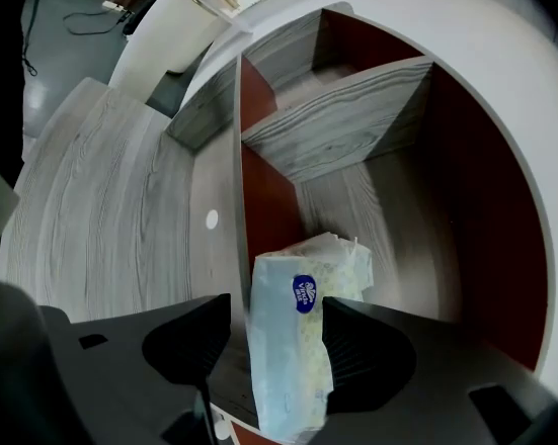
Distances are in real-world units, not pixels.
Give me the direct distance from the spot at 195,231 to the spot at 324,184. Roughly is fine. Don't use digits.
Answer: thirty-five centimetres
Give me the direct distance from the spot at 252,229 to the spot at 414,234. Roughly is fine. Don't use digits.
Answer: twenty centimetres
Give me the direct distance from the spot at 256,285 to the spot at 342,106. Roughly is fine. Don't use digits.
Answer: seventeen centimetres
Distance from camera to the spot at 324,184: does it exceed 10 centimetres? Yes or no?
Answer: yes
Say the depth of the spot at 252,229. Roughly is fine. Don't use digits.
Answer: thirteen centimetres
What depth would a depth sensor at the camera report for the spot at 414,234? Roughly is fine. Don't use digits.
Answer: sixteen centimetres
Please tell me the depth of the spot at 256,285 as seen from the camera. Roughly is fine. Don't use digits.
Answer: ten centimetres
